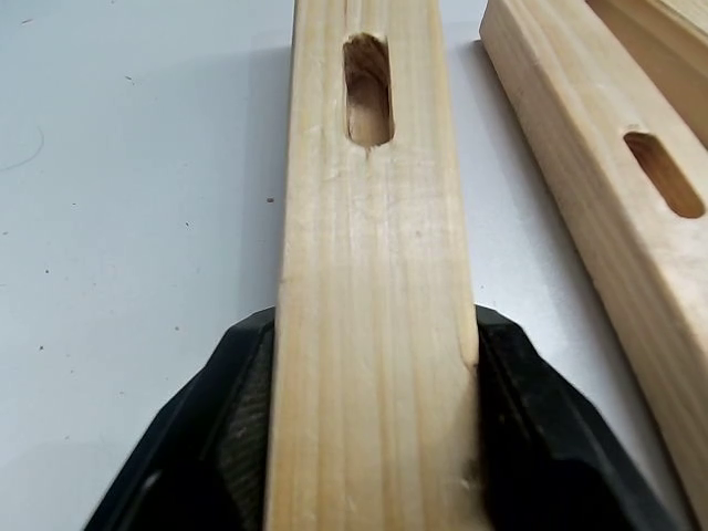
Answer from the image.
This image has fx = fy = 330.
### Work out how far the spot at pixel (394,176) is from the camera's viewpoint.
Approx. 81 mm

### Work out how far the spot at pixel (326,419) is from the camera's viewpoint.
Approx. 64 mm

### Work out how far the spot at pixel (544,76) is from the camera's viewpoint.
Approx. 107 mm

